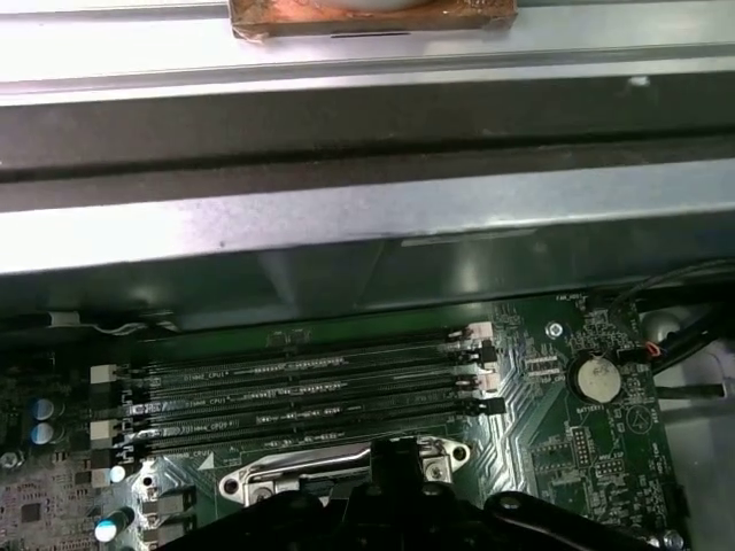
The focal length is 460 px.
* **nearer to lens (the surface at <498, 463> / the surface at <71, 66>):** the surface at <498, 463>
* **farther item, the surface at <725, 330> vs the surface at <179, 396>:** the surface at <725, 330>
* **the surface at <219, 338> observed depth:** 193mm
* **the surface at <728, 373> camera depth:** 230mm
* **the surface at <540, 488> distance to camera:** 194mm
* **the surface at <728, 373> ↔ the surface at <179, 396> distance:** 266mm
